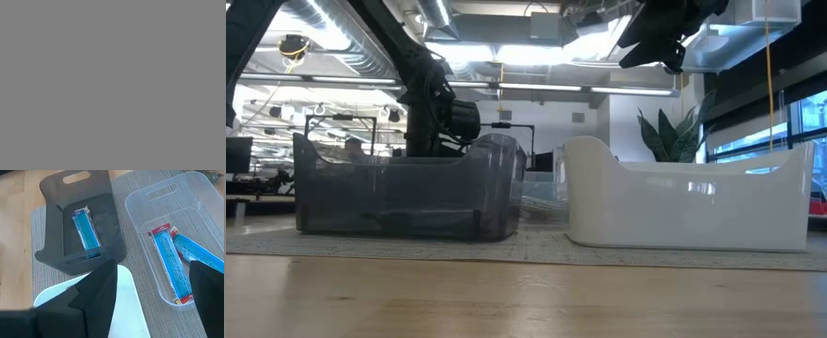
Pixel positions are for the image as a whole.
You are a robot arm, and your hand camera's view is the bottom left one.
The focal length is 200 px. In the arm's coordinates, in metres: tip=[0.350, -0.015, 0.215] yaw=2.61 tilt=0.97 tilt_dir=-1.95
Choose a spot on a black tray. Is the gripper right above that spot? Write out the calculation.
Black tray: pixel (56, 188)
Going straight down, the gripper lands at: (176, 337)
Error right in the image ≈ -0.218 m
Error up in the image ≈ 0.281 m
Image right, in the arm's axes = (cos(yaw), sin(yaw)) = (cos(2.61), sin(2.61)) = (-0.862, 0.507)
Image up, in the arm's axes = (-sin(yaw), cos(yaw)) = (-0.507, -0.862)
Move = error right · image right + error up · image up = -0.218 · (-0.862, 0.507) + 0.281 · (-0.507, -0.862) = (0.045, -0.353) m
New position = tip + move = (0.350, -0.015) + (0.045, -0.353) = (0.395, -0.368) m
Length of the move = √(0.045² + (-0.353)²) = 0.356 m
Lined up (within 0.02 m)? 0.356 ≥ 0.02, so no
